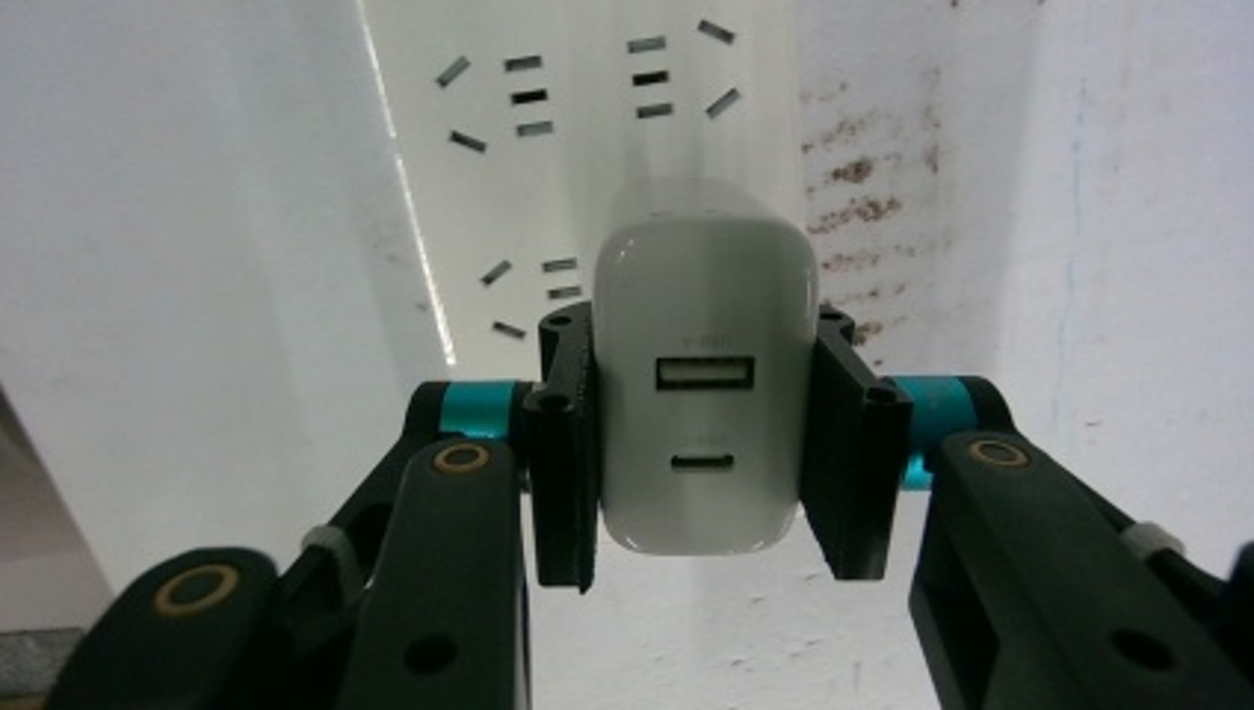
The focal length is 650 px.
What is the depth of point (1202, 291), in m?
0.184
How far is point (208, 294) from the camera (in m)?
0.172
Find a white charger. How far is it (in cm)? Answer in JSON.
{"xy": [708, 279], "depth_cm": 8.8}
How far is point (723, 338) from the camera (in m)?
0.091
